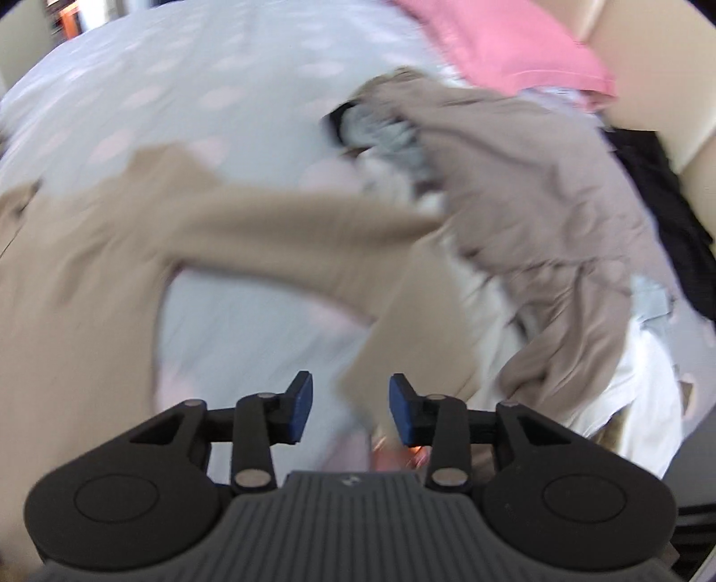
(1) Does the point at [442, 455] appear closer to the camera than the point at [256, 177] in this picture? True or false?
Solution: true
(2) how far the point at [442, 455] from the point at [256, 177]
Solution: Roughly 14.3 inches in a straight line.
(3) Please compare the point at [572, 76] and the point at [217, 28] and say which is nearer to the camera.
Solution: The point at [572, 76], by the look of it.
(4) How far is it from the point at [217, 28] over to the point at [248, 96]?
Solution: Looks like 18.5 inches.
